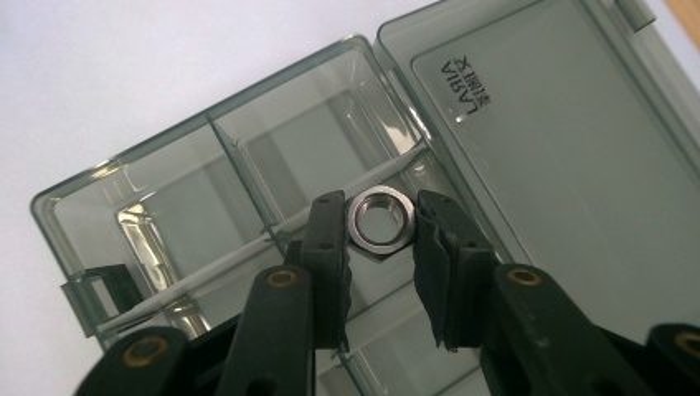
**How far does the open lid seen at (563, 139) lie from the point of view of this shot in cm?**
16.9

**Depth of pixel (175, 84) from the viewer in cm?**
16.8

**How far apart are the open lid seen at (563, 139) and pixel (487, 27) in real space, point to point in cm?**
6.4

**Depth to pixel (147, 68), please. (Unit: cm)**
16.8

